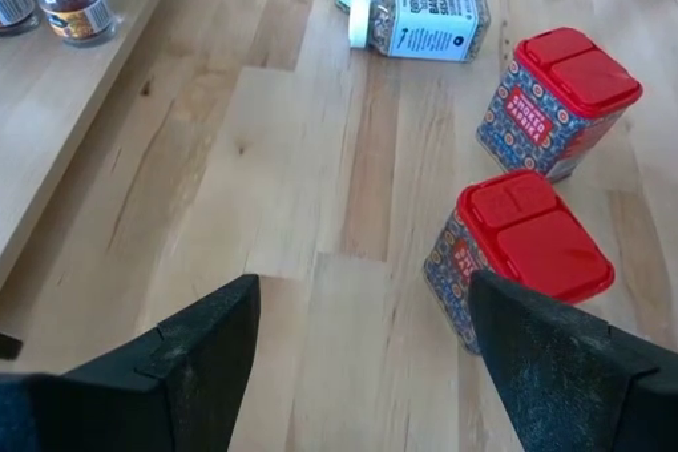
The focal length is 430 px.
Along the approach direction, how far must the gripper still advance to reach the red lid at [535, 241] in centimetres?
Answer:
The red lid at [535, 241]: 7.9cm.
aim check on the red lid at [535, 241], tolerance 4cm
Answer:
no
How far off are the gripper fingertips from the red paprika tin at [566, 91] in centimetres?
Answer:
That's about 20.5cm.
